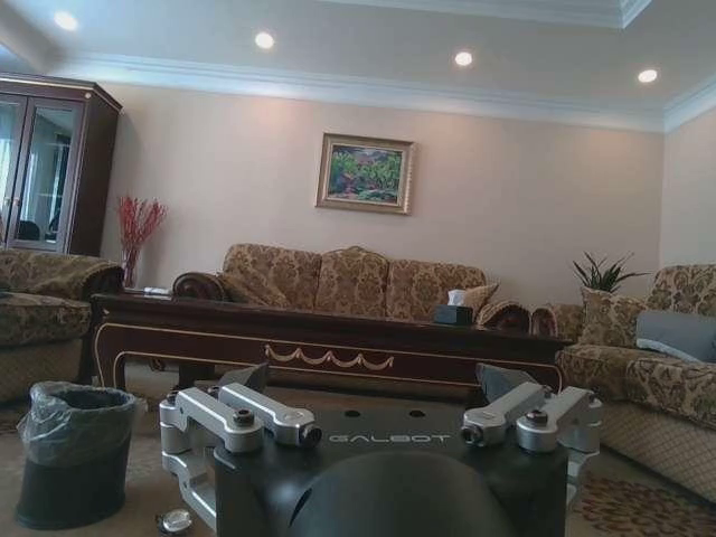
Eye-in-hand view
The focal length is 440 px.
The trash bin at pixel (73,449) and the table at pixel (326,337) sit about three feet from each other.
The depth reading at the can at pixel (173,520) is three feet.
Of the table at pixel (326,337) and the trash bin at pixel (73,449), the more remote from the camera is the table.
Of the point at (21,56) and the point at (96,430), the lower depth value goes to the point at (96,430).
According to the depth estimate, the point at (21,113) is eleven feet from the camera.
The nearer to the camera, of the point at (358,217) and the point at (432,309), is the point at (432,309).
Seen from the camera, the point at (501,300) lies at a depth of twelve feet.
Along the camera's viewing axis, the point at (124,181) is thirteen feet out.
